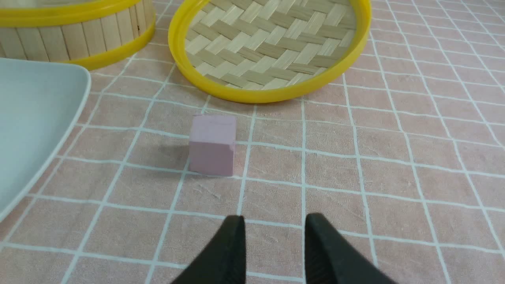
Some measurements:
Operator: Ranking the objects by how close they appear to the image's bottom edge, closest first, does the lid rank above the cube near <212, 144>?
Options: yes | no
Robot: no
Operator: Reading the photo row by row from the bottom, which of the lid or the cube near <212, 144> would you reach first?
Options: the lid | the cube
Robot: the cube
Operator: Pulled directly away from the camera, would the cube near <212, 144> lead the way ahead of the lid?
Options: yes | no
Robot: no
